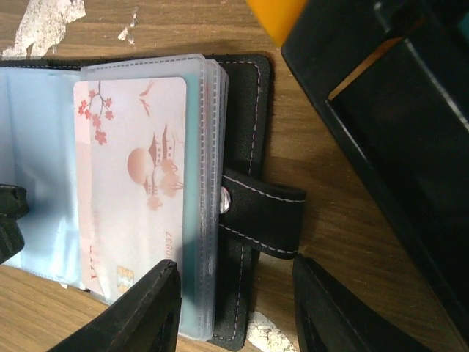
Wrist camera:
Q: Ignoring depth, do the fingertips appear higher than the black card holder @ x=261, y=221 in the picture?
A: No.
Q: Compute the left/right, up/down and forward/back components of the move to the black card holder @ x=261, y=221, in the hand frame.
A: Right: 0.7 cm / up: 2.1 cm / forward: 0.2 cm.
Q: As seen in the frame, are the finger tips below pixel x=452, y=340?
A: No.
